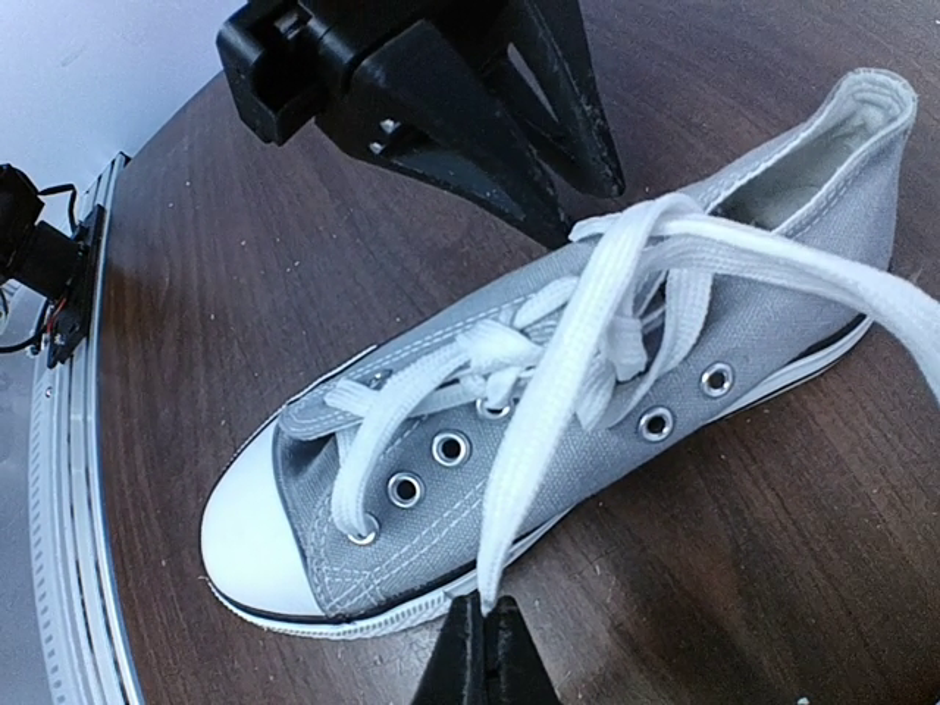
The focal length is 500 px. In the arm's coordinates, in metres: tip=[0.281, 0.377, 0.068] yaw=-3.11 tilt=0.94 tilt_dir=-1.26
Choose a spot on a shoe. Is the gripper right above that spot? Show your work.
Shoe: at (413, 473)
Where the gripper would land: (550, 604)
Error right in the picture ≈ -0.023 m
Error up in the picture ≈ 0.035 m
Picture right, in the arm's axes = (cos(yaw), sin(yaw)) = (cos(-3.11), sin(-3.11)) = (-1.000, -0.032)
Picture up, in the arm's axes = (-sin(yaw), cos(yaw)) = (0.032, -1.000)
Move = error right × picture right + error up × picture up = -0.023 × (-1.000, -0.032) + 0.035 × (0.032, -1.000) = (0.024, -0.034) m
New position = tip + move = (0.281, 0.377) + (0.024, -0.034) = (0.305, 0.343) m
Distance to move = √(0.024² + (-0.034)²) = 0.042 m
Lined up (within 0.02 m)? 0.042 ≥ 0.02, so no
